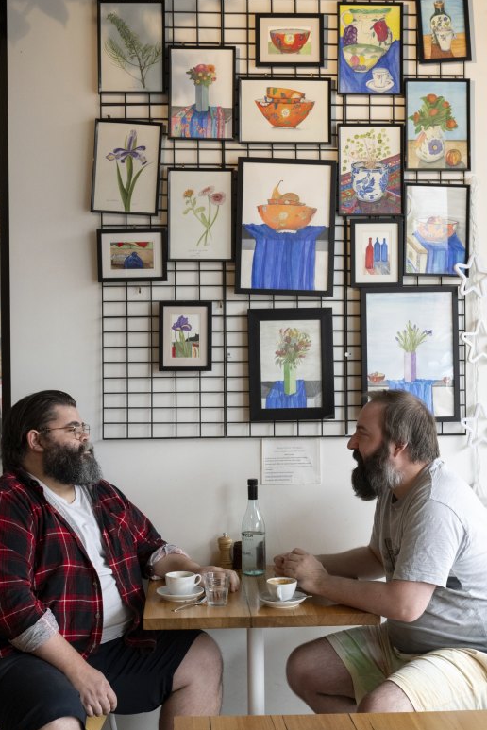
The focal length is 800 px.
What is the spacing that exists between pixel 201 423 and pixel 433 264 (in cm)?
100

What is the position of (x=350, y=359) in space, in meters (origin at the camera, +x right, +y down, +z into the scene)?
(0.38, -0.02, 2.85)

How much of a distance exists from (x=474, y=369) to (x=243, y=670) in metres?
1.34

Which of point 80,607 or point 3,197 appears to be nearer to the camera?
point 80,607

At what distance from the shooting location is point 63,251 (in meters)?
2.79

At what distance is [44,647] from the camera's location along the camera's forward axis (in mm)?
2095

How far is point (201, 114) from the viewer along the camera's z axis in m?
2.81

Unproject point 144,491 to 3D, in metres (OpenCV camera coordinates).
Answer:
(-0.34, 0.44, 2.79)

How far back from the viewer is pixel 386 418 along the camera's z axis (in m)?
2.39

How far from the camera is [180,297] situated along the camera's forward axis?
2814mm

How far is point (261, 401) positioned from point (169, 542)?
23.2 inches

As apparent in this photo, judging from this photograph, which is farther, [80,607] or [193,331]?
[193,331]

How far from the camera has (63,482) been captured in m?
2.39

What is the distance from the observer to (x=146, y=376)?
2801 mm

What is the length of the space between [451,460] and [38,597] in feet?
4.89

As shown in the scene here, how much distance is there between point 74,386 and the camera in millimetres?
2782

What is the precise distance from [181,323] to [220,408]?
0.33 metres

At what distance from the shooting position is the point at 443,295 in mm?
2862

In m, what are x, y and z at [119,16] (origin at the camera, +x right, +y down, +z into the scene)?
(-0.43, -1.21, 2.78)

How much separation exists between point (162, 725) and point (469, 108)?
90.7 inches

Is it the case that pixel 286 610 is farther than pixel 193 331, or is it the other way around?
pixel 193 331
